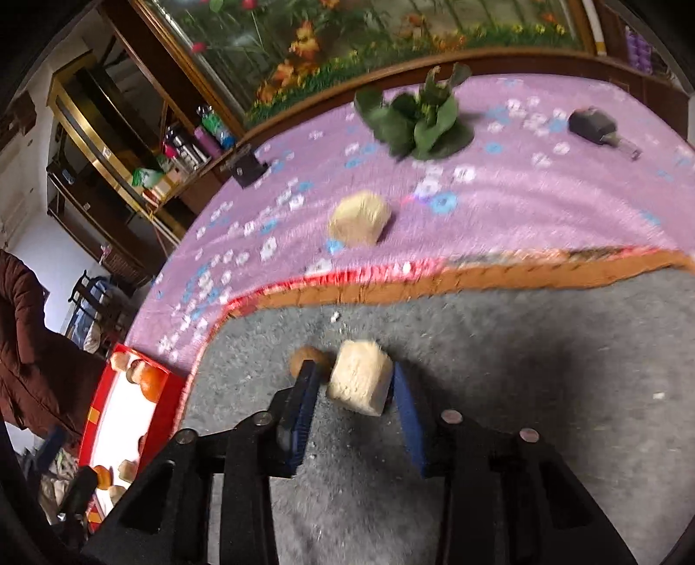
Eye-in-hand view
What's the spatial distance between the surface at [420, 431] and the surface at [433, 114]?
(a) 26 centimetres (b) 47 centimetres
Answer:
(a) 26 centimetres
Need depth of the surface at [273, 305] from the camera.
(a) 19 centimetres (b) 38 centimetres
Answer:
(a) 19 centimetres
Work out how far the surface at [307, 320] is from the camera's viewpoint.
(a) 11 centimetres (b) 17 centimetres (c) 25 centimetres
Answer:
(b) 17 centimetres
